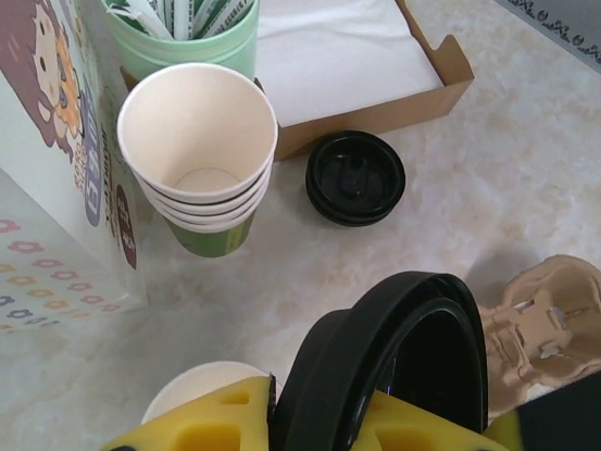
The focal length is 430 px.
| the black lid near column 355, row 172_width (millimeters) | 91 |
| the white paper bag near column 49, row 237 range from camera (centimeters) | 19.3 |
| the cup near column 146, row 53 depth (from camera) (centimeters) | 26.9 |
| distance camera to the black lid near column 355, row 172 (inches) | 15.8 |
